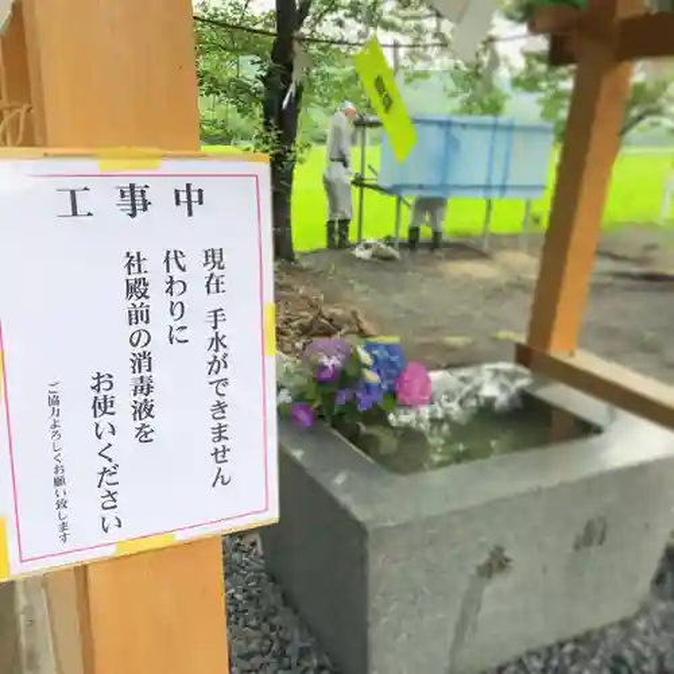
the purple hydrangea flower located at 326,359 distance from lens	10.5 feet
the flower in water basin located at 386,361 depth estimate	10.9 feet
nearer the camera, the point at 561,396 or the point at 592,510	The point at 592,510
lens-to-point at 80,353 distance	6.4 feet
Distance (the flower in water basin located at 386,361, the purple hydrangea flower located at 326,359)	0.7 feet
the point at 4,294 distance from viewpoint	6.2 feet
